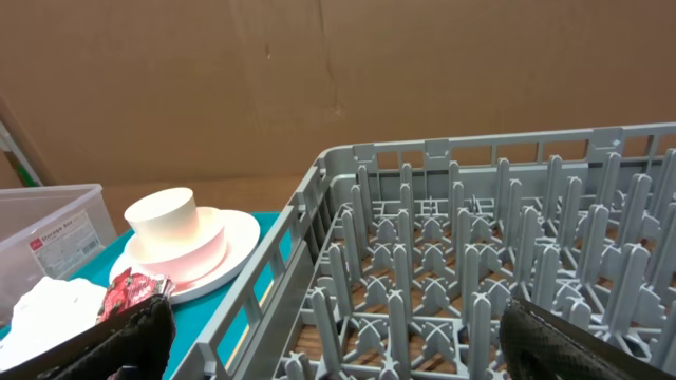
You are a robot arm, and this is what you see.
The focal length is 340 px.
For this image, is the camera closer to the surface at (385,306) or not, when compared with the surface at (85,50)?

yes

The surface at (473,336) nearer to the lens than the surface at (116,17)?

yes

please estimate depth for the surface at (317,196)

41.0 cm, roughly.

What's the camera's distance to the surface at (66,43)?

65.8 cm or so.

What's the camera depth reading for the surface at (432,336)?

The camera is 25.9 cm from the surface at (432,336).

